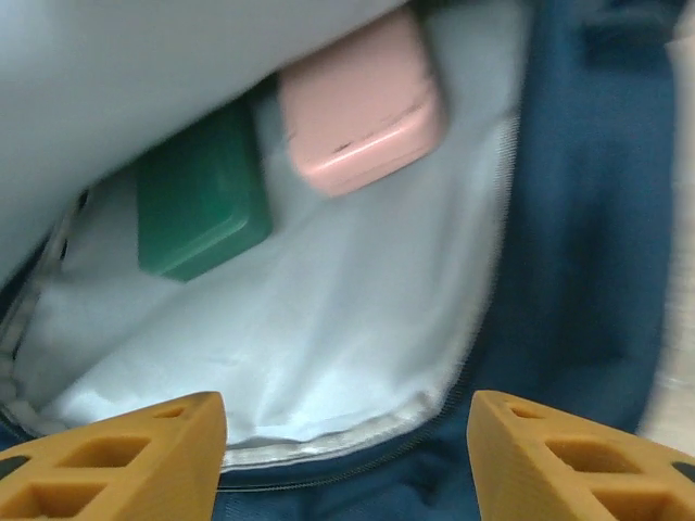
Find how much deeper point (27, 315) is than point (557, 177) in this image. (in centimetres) About 8.9 centimeters.
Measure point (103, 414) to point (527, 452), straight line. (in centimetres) It comes to 22.0 centimeters.
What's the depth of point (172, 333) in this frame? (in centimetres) About 22.2 centimeters.
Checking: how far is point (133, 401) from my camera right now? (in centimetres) The depth is 21.7 centimeters.
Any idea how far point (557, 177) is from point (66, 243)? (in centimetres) Looks like 26.6 centimeters.
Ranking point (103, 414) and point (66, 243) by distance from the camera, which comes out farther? Point (66, 243), I'd say.
